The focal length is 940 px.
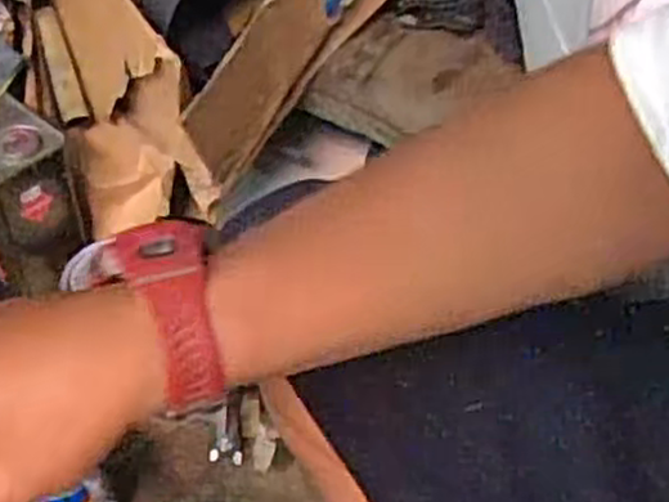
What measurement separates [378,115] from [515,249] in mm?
661

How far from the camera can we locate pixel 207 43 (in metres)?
0.928

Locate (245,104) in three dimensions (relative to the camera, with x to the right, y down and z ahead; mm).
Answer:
(-92, -148, 963)

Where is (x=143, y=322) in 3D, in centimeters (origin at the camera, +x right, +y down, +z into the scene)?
(-7.0, 2.6, 34.2)

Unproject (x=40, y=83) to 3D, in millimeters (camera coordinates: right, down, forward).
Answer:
(-327, -188, 1027)

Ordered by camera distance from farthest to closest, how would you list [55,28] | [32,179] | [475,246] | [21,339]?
1. [55,28]
2. [32,179]
3. [475,246]
4. [21,339]

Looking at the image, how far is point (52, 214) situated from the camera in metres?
0.932

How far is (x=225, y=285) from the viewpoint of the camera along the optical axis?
35.0 centimetres

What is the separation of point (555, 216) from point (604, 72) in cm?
6.0

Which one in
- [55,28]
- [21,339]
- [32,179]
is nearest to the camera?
[21,339]

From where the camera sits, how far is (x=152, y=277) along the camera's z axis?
0.347m

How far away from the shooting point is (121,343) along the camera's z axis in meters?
0.339

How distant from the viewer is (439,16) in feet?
3.520

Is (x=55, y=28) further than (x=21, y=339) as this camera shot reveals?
Yes

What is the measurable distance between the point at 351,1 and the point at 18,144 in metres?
0.376

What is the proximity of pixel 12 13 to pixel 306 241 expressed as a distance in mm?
761

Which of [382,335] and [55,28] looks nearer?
[382,335]

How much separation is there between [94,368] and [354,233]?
0.359 ft

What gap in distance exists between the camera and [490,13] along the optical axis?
109.9 centimetres

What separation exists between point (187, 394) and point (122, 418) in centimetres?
2.5

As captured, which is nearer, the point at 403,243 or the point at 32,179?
the point at 403,243

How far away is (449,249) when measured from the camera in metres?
0.366

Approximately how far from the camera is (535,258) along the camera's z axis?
0.377 meters
